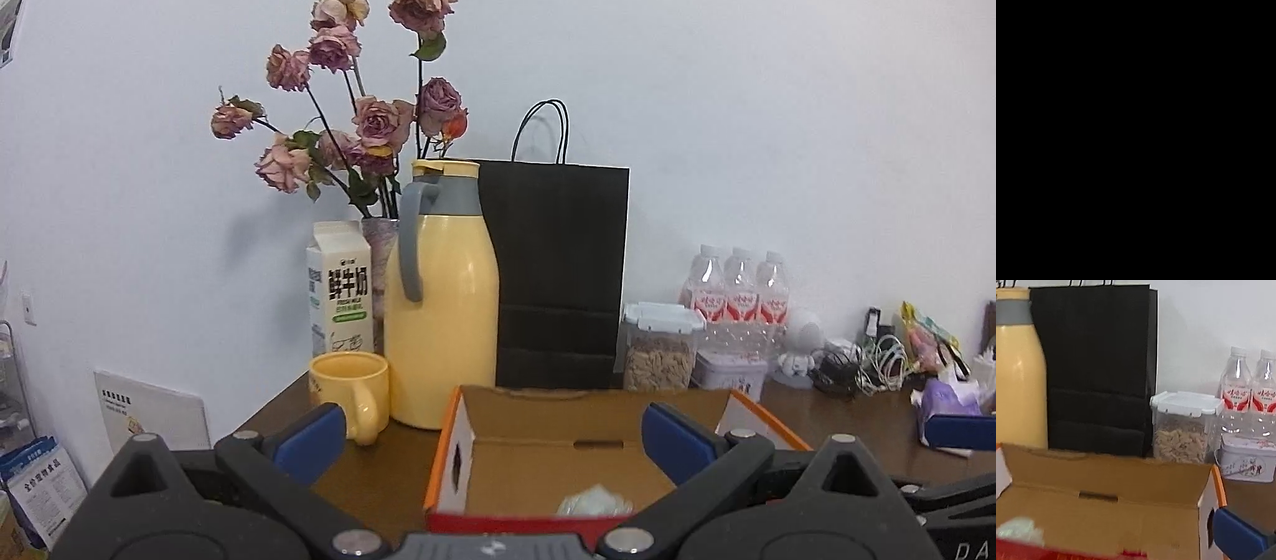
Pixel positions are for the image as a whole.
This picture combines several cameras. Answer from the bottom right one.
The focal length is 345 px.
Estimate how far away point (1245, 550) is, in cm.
10.5
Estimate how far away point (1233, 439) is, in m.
0.60
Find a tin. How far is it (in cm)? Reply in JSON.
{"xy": [1247, 460], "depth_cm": 56.7}
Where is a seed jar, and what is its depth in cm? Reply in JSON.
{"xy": [1182, 427], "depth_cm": 59.1}
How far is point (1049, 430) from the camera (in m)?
0.69
